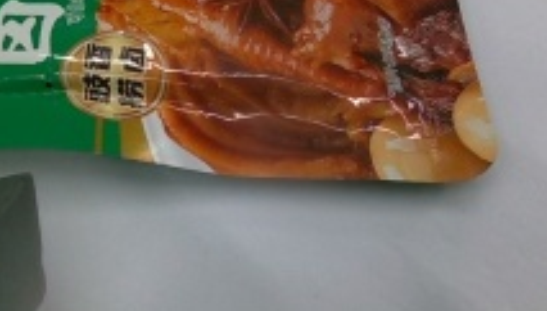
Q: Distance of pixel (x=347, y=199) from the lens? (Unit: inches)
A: 5.3 in
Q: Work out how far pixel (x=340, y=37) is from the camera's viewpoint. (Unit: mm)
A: 146 mm
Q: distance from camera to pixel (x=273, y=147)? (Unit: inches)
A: 5.3 in
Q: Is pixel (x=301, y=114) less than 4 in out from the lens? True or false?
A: false
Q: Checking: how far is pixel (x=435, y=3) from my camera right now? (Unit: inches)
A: 6.3 in
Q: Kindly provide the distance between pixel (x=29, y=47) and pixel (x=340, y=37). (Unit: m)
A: 0.079 m
